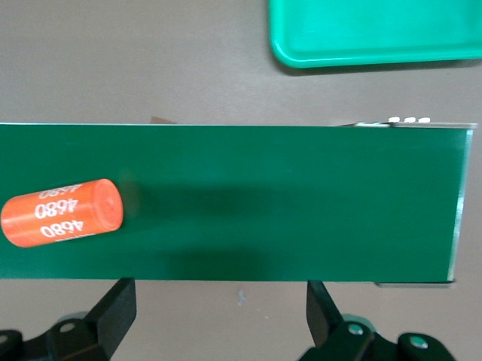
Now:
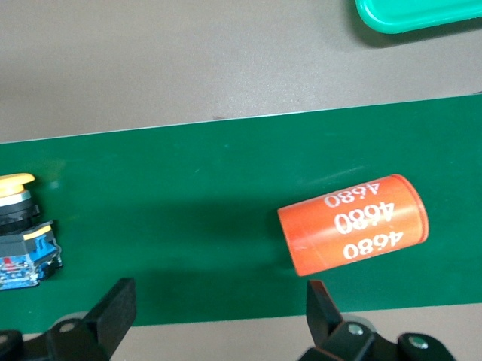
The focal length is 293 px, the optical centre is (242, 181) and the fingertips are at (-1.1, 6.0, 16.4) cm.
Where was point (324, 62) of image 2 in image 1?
[247, 81]
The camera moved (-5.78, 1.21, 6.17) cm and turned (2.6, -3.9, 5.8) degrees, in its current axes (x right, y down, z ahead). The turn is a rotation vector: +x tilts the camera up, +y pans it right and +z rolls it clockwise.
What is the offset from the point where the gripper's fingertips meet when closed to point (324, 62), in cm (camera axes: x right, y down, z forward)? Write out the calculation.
Same point in image 1: (247, 81)
Lens distortion: small
With the camera's turn undone = (247, 81) rotated by (-2.6, 3.9, -5.8) degrees = (257, 94)
Disparity in x = 257 - 324 = -67 px
Pixels from centre = 257 - 242 = 15 px
Depth = (focal length * move right - pixels from centre * move ahead) / disparity = (293 * (-5.78) - 15 * 6.17) / (-67) = (-1693.54 - 92.55) / (-67) = -1786.09 / (-67) = 26.7 cm
Right of the camera: about 7.5 cm
Down from the camera: about -11.0 cm
Offset = (right, down, depth) - fingertips = (7.5, -11.0, 26.7) - (-1.1, 6.0, 16.4) = (8.6, -17.0, 10.3) cm
Between the fingers? no
